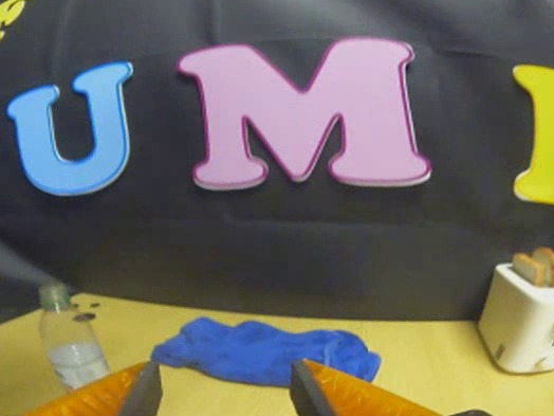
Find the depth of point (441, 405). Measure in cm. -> 30.7 cm
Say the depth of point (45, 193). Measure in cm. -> 56.8 cm
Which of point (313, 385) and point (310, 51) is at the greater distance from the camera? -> point (310, 51)
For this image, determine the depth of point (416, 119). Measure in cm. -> 44.0 cm
